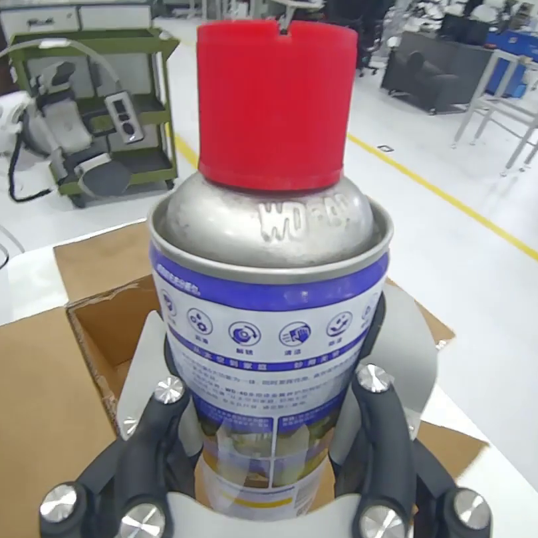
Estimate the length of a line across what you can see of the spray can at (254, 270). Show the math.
True size ≈ 5.3 cm
Edge pixels: (153, 270), (386, 270)
Size in pixels = 386 − 153 = 233 px
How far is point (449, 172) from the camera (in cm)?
246.9
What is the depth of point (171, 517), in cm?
5.8
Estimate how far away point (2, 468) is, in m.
0.258
